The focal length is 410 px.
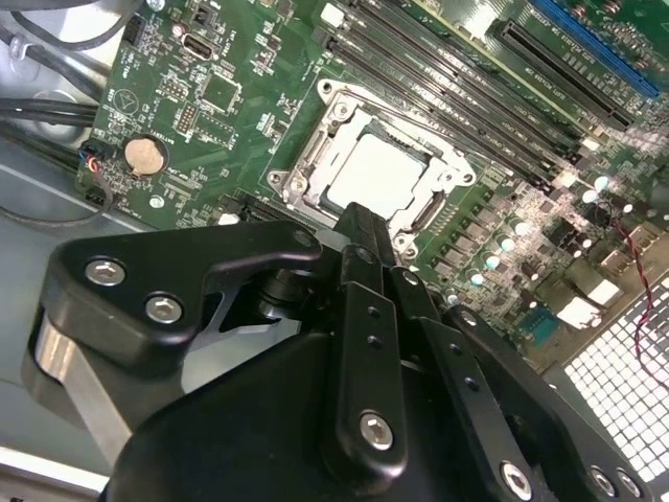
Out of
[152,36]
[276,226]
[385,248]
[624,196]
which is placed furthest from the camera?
[624,196]

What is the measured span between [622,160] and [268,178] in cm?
20.5

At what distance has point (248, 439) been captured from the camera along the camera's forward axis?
0.06 meters

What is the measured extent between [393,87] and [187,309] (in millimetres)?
178

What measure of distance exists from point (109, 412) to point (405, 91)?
19.8 cm

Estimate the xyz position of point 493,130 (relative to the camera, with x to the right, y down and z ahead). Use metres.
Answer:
(0.088, -0.065, 0.225)

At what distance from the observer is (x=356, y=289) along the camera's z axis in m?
0.10

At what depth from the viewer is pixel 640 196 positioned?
24.8 centimetres

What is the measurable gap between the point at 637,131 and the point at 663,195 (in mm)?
45

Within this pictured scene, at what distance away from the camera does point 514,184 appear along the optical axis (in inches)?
9.54

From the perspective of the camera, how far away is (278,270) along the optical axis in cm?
10.4

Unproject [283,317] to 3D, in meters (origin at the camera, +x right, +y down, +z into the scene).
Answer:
(-0.013, 0.018, 0.110)

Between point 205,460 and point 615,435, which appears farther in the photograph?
point 615,435

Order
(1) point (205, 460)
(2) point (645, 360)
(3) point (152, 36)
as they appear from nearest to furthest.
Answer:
1. (1) point (205, 460)
2. (3) point (152, 36)
3. (2) point (645, 360)

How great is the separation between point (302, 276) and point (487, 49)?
6.68 inches

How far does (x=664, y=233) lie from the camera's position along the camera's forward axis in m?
0.24

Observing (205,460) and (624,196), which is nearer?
(205,460)

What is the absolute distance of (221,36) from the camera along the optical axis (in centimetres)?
20.1

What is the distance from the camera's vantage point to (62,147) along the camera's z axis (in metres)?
0.24

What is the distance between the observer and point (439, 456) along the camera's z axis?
0.07 m

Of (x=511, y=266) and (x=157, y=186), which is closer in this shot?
(x=157, y=186)

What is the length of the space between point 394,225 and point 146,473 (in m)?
0.21

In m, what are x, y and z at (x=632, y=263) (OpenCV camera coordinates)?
(0.185, 0.009, 0.252)
